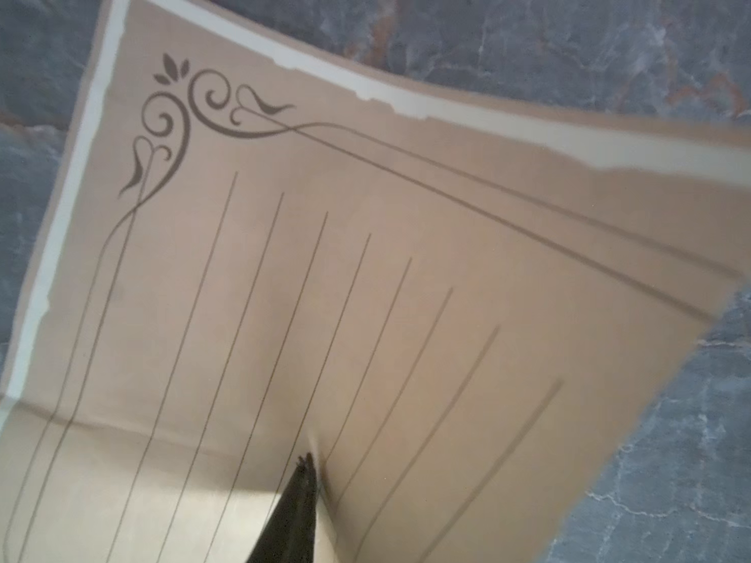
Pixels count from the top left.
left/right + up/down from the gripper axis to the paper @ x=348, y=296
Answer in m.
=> left by 0.001 metres, up by 0.046 metres
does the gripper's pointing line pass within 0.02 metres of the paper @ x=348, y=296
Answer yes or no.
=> no
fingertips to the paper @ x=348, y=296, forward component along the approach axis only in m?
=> 0.017 metres
